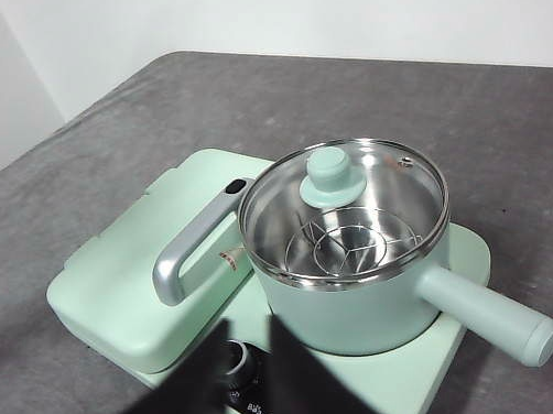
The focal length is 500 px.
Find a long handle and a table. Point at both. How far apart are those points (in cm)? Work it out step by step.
Long handle: pixel (486, 309), depth ~ 30.6 cm
Table: pixel (18, 239), depth ~ 72.4 cm
Difference in the image plane ~ 47.9 cm
Depth difference = 72.4 - 30.6 = 41.8 cm
Distance = sqrt(difference in the image plane**2 + depth difference**2) = sqrt(47.9**2 + 41.8**2) = 63.6 cm
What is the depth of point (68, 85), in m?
1.498
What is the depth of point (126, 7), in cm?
112.2
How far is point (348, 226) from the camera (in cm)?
38.7
